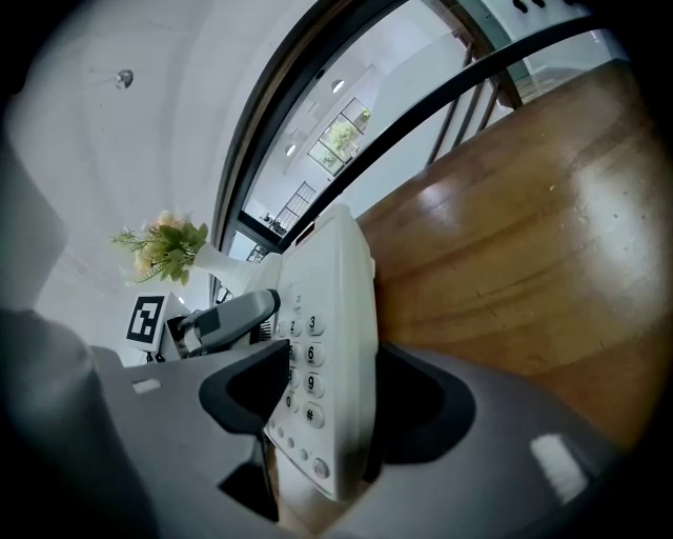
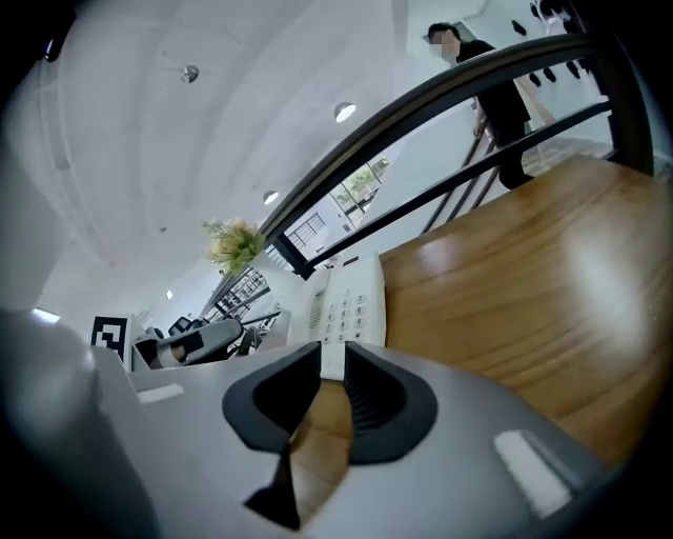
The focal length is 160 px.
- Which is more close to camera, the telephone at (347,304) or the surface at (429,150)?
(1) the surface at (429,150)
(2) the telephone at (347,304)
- 2
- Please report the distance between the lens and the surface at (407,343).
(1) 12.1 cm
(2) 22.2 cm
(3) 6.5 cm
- 2
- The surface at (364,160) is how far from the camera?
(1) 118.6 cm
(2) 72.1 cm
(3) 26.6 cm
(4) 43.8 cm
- 4
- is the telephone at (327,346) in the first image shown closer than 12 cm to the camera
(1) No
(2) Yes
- 2
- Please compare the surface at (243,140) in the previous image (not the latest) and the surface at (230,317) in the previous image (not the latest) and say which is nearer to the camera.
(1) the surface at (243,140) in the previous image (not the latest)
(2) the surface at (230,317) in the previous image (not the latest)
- 2
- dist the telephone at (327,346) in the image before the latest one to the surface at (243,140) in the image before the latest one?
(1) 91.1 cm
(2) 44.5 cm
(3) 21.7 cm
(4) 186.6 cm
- 2
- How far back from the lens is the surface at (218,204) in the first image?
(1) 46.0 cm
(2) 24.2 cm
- 1
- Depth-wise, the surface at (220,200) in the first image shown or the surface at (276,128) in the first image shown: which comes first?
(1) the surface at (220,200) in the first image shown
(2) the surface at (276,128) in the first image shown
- 2
